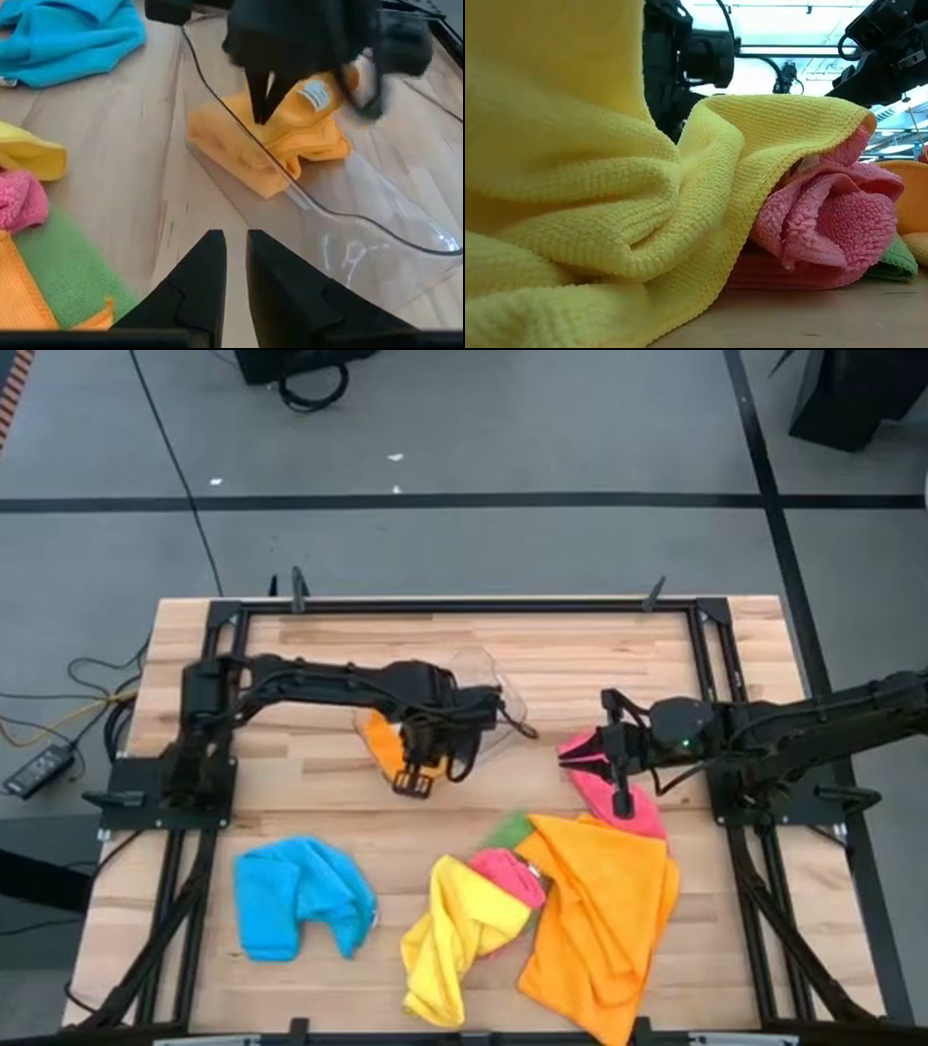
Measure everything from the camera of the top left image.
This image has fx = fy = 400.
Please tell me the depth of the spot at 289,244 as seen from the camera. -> Approx. 12.2in
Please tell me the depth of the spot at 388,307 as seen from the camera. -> Approx. 11.2in
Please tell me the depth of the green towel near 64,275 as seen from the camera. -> Approx. 9.2in
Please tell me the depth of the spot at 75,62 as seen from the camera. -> Approx. 16.5in
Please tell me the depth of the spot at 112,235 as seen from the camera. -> Approx. 11.4in
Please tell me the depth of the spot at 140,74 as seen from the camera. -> Approx. 17.5in
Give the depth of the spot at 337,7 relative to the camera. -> Approx. 8.2in
